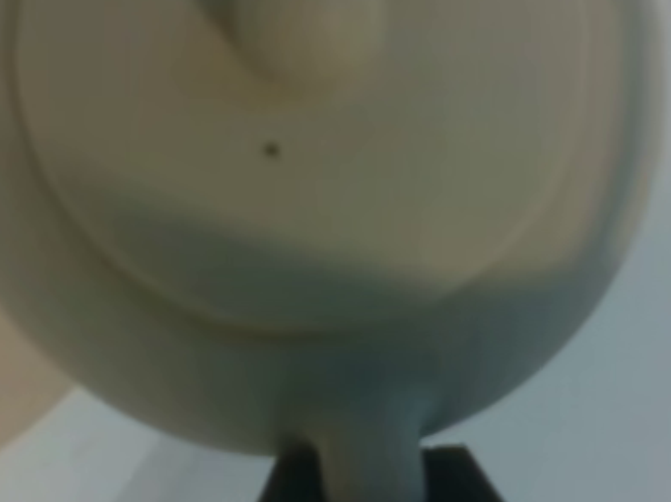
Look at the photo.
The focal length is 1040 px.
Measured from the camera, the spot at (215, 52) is 0.149 meters away.
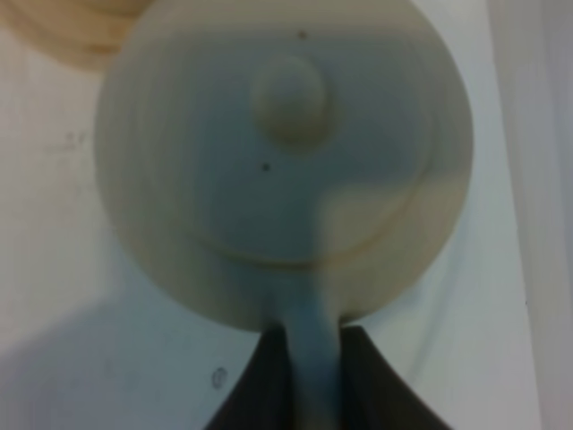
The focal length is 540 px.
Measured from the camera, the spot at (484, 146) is 0.295 meters away.
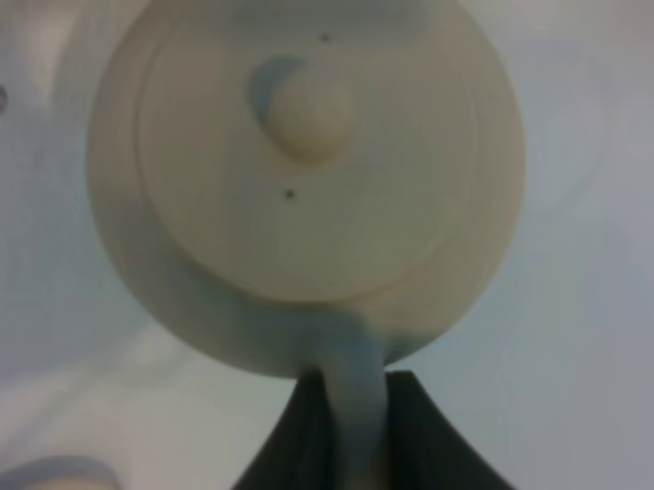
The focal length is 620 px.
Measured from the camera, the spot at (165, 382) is 0.248 meters away.
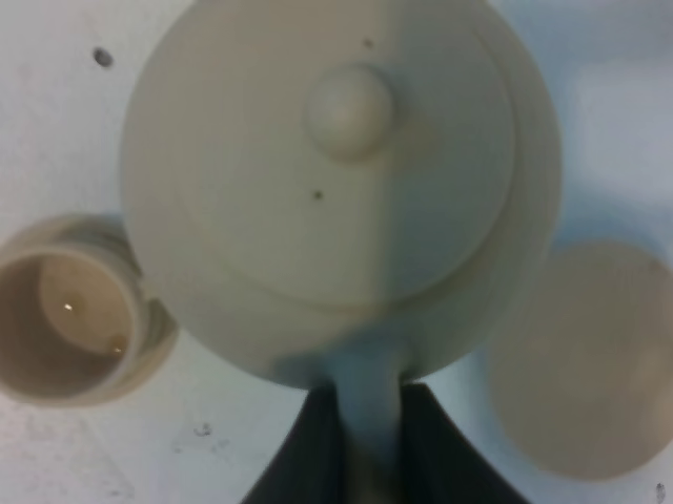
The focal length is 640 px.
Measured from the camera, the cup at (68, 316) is 0.250 meters away.
